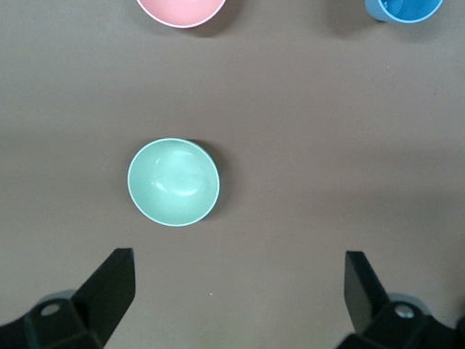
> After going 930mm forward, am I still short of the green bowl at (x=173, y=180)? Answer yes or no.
No.
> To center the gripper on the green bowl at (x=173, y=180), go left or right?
With the gripper as reference, the green bowl at (x=173, y=180) sits to the left.
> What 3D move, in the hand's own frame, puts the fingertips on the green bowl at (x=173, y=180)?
The fingertips will meet the green bowl at (x=173, y=180) after a gripper-frame move of 133mm left, 69mm down and 399mm forward.
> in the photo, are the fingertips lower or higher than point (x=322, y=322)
In the photo, the fingertips appear higher than point (x=322, y=322).
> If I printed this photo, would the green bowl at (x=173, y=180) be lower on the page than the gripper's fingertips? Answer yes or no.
No.
